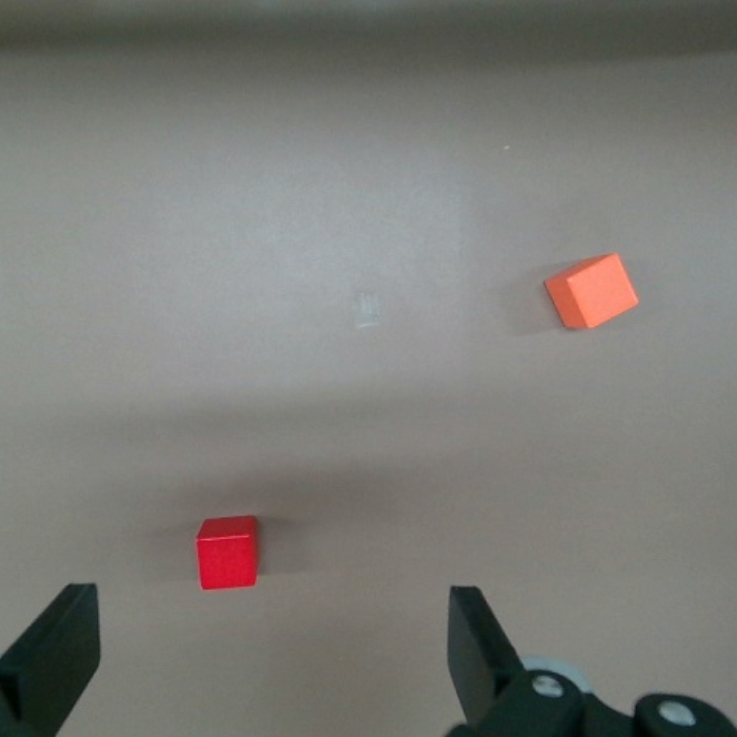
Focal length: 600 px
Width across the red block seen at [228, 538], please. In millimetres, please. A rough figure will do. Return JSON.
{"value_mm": 52}
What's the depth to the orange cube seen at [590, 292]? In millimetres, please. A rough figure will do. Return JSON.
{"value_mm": 510}
